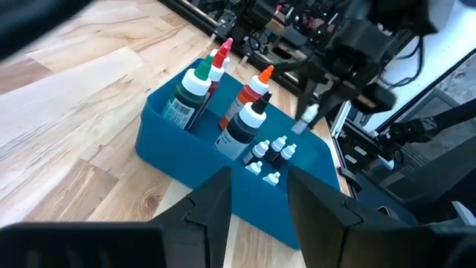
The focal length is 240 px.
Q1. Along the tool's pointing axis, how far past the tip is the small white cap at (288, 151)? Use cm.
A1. Approximately 25.8 centimetres

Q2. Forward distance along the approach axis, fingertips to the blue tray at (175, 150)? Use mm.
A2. Approximately 131 millimetres

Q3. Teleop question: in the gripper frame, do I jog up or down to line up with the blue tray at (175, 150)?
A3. Down

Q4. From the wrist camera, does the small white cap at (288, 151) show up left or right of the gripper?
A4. Right

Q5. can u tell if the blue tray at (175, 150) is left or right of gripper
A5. Left

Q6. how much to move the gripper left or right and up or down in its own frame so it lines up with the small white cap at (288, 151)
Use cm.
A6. 6.6 centimetres to the right and 9.9 centimetres down

